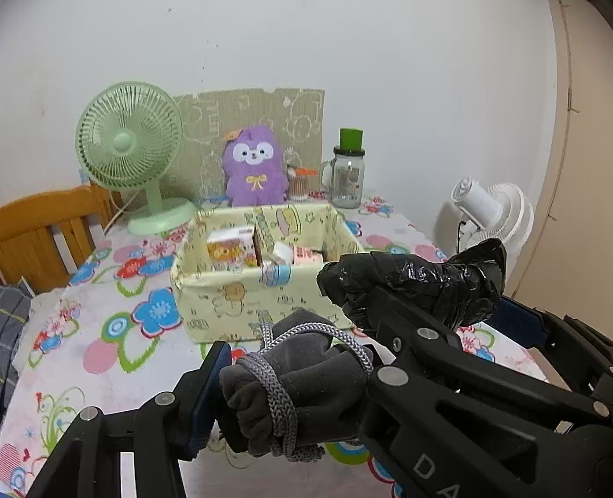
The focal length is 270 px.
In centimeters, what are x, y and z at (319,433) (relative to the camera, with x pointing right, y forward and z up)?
(0.5, 7.2, -5.8)

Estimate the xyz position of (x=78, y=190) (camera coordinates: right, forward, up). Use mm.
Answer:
(-618, 537, 183)

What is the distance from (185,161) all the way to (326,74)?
0.43m

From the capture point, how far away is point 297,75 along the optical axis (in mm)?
590

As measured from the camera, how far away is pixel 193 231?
1.065ft

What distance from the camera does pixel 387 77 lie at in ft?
2.06

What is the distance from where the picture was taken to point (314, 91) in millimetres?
621

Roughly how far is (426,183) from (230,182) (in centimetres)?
62.0

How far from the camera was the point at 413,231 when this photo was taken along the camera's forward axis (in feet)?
1.84

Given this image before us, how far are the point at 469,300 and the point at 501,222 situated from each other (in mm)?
779

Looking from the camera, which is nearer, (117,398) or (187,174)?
(117,398)

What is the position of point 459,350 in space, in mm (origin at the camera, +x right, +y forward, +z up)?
(43, 63, -27)

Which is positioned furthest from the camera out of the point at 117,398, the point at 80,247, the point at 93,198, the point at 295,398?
the point at 80,247

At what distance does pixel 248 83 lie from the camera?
575 mm

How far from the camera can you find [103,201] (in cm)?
57.4

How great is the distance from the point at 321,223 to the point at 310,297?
154 millimetres

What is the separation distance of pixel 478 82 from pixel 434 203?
0.49 metres

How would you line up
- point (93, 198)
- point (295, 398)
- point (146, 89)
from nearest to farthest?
1. point (295, 398)
2. point (146, 89)
3. point (93, 198)

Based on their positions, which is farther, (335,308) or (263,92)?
(263,92)

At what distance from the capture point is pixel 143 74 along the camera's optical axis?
48.3cm

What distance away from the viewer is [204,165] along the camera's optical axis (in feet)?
2.15

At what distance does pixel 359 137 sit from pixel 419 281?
54.4cm

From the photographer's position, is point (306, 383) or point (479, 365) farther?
point (306, 383)
